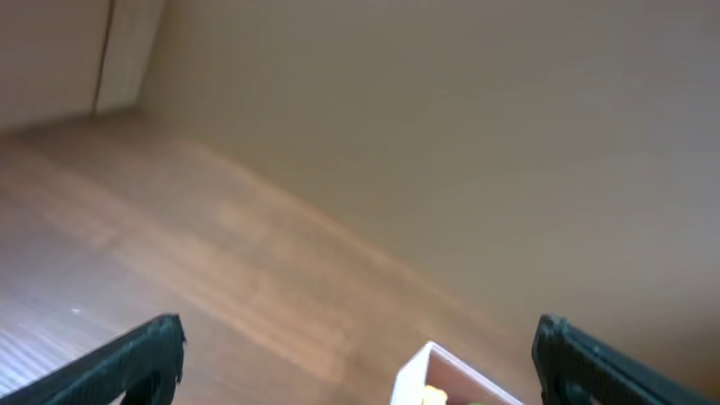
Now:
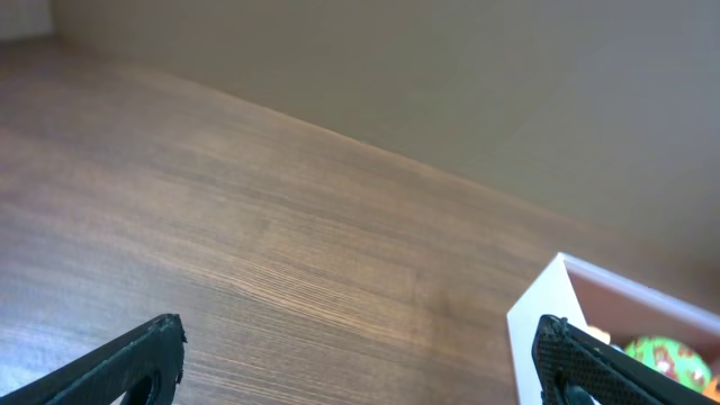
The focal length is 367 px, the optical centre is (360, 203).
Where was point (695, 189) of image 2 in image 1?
[565, 308]
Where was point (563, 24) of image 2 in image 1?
[483, 182]
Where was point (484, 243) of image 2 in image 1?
[401, 320]
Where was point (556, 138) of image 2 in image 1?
[473, 253]
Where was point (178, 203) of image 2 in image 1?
[205, 260]
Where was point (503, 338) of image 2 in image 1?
[390, 388]
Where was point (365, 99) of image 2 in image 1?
[344, 197]
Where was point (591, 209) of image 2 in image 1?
[493, 307]
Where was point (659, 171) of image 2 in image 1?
[542, 290]
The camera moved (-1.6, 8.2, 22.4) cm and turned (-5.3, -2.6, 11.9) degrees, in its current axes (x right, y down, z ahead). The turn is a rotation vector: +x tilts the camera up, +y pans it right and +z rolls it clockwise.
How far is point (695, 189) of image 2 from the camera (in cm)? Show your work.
Same point in image 1: (565, 308)
Lens distortion: small
Corrected for the turn = (565, 308) rotated by (5.3, 2.6, -11.9) degrees = (598, 228)
Disparity in x = 598 - 695 = -97 px
Pixels from centre = 598 - 360 = 238 px
Depth = (focal length · move right - pixels from centre · move ahead) / disparity = (367 · (-1.6) - 238 · 22.4) / (-97) = (-587.2 - 5331.2) / (-97) = -5918.4 / (-97) = 61.0 cm
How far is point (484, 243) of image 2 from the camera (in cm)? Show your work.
Same point in image 1: (401, 320)
Lens distortion: small
Corrected for the turn = (401, 320) rotated by (5.3, 2.6, -11.9) degrees = (436, 272)
Disparity in x = 436 - 484 = -48 px
Pixels from centre = 436 - 360 = 76 px
Depth = (focal length · move right - pixels from centre · move ahead) / disparity = (367 · (-1.6) - 76 · 22.4) / (-48) = (-587.2 - 1702.4) / (-48) = -2289.6 / (-48) = 47.7 cm
